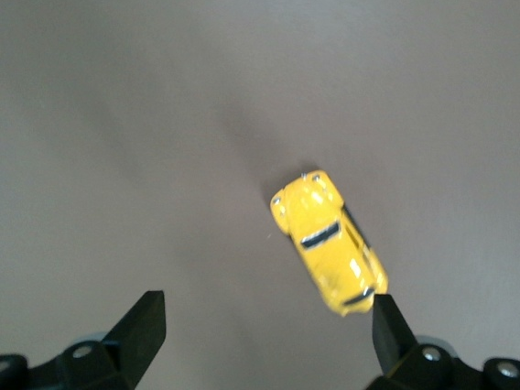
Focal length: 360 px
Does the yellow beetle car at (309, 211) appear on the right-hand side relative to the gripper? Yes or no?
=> yes
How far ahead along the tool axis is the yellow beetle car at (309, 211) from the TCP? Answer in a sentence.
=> Along where the gripper points, the separation between its tips and the yellow beetle car at (309, 211) is 6.8 cm.
